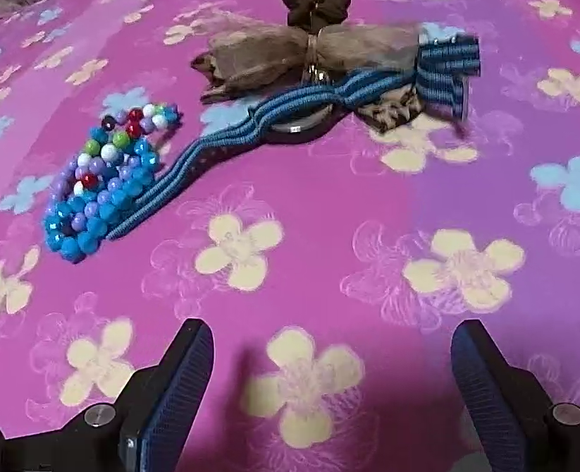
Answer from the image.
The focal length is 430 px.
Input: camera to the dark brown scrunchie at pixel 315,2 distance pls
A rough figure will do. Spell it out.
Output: Twenty-five centimetres.
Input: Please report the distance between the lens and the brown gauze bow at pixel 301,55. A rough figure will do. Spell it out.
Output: Twenty-three centimetres.
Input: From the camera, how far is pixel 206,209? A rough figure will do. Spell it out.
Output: Twenty centimetres.
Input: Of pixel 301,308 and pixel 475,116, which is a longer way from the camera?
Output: Pixel 475,116.
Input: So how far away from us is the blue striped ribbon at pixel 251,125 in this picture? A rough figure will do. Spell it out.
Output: Twenty-two centimetres.
